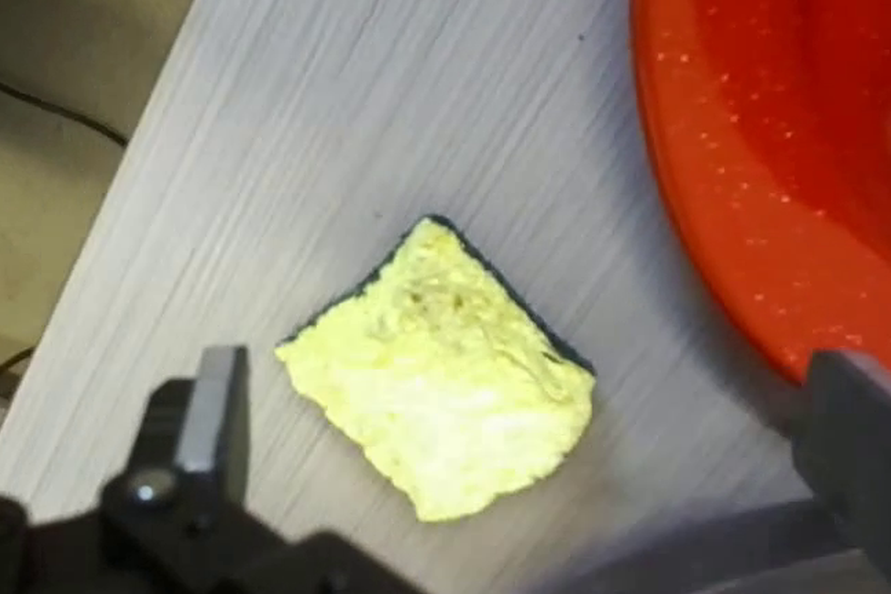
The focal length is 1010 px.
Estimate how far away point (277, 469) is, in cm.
27.2
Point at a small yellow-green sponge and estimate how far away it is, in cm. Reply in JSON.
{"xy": [442, 381], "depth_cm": 23.7}
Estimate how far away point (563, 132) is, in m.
0.231
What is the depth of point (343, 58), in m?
0.224
